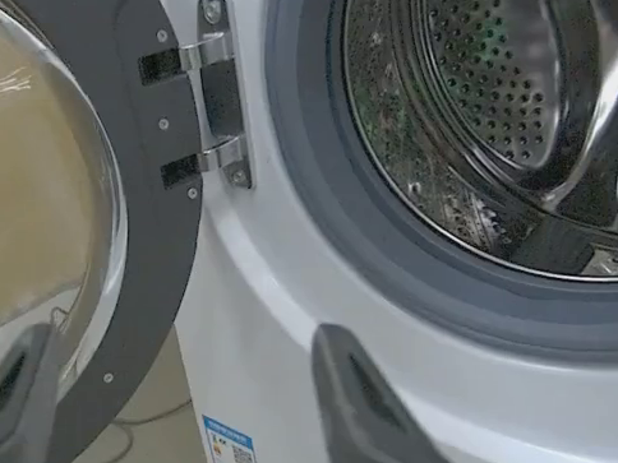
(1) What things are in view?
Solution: A front-loading washing machine with its door open, a blue and white label, a cable on the floor and two gripper fingers are in view.
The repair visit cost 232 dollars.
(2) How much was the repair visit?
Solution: The repair visit was 232 dollars.
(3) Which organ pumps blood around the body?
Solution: The heart pumps blood around the body.
(4) Say how much deeper the blue label @ 234,459 sits than point 280,134. Use centimeters. Return JSON.
Solution: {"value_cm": 18.1}
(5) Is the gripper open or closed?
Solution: The gripper is open.
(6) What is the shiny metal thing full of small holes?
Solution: A washing machine drum
